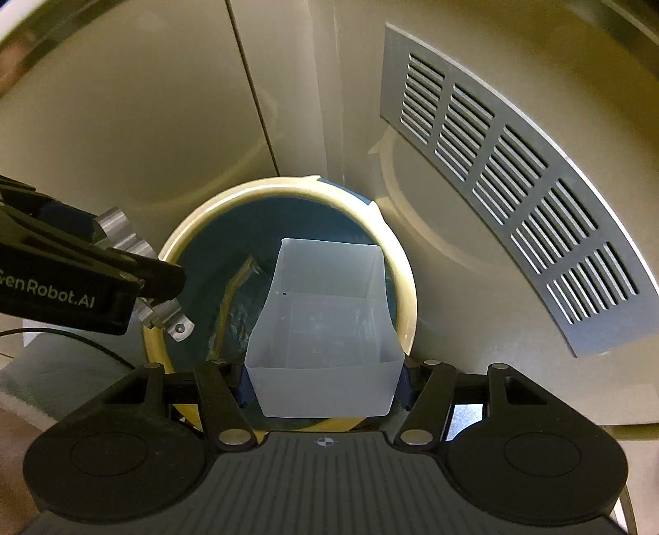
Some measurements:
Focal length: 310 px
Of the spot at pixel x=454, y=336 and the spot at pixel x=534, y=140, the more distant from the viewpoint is the spot at pixel x=454, y=336.
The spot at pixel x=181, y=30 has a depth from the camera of 17 centimetres.
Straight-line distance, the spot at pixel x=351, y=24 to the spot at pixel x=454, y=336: 32 centimetres.
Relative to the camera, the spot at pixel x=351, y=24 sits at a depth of 18 centimetres.
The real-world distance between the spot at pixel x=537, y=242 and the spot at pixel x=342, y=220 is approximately 23 centimetres.
